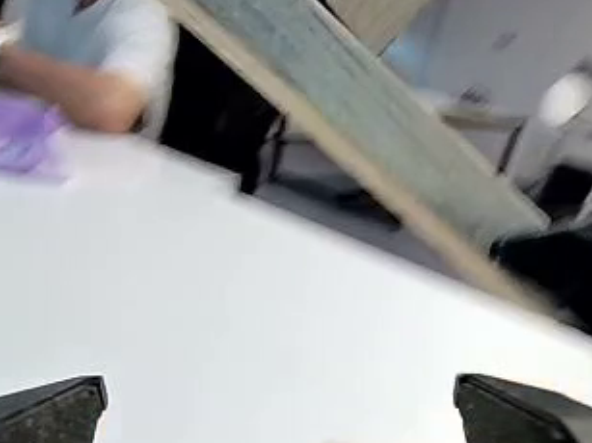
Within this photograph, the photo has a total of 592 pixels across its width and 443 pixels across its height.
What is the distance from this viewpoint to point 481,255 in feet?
0.72

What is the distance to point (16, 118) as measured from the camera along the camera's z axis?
68.9 centimetres

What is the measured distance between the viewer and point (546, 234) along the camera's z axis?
0.693ft

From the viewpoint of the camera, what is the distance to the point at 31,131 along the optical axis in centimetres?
69.4

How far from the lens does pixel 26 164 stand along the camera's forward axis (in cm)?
69.5

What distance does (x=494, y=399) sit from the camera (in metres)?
0.08

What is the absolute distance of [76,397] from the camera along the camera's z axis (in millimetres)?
83

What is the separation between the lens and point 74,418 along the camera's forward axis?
83mm
